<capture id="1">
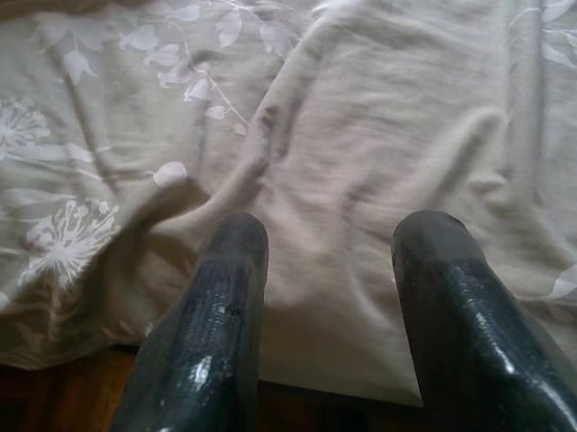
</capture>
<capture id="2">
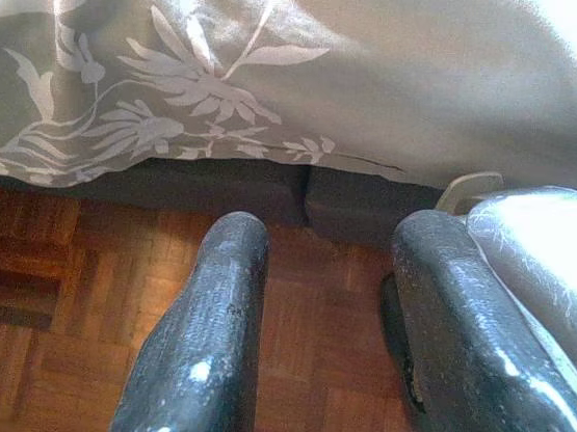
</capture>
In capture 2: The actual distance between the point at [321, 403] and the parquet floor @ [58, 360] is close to 41.5 centimeters.
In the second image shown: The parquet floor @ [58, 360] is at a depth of 66.2 centimeters.
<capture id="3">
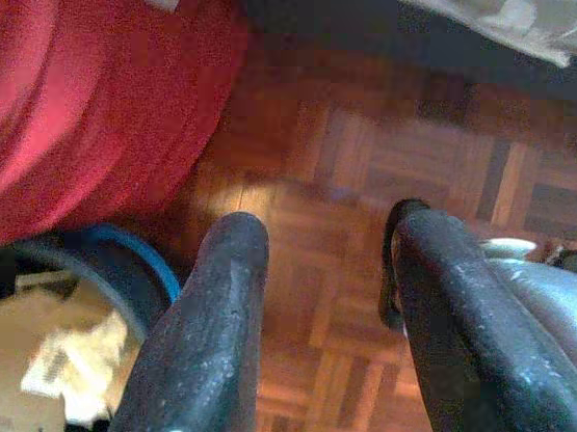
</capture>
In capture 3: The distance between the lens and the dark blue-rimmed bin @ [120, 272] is 42.6 centimeters.
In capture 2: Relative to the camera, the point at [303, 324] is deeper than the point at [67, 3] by 43.1 centimeters.
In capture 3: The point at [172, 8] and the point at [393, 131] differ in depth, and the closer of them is the point at [172, 8].
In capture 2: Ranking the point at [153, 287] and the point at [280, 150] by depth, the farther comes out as the point at [153, 287].
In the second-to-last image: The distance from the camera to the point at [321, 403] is 61.0 centimeters.
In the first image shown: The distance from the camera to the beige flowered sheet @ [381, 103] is 31.5 centimeters.
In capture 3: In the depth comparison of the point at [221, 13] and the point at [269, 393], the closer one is the point at [221, 13].
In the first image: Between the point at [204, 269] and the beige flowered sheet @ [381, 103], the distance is 27.4 centimeters.
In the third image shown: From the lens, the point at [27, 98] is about 27.4 centimeters away.
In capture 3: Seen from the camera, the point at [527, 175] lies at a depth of 62.5 centimeters.
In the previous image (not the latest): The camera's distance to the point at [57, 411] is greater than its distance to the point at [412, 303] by 55.8 centimeters.
